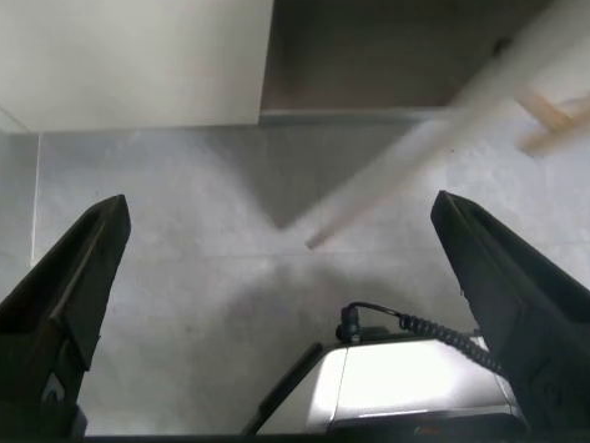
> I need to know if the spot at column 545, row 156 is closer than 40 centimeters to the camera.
no
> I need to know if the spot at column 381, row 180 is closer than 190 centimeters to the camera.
yes
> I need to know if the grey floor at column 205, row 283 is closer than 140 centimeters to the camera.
yes
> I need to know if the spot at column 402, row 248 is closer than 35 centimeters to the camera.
no
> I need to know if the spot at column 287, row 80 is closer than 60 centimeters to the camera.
no
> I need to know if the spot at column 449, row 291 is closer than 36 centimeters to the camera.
no
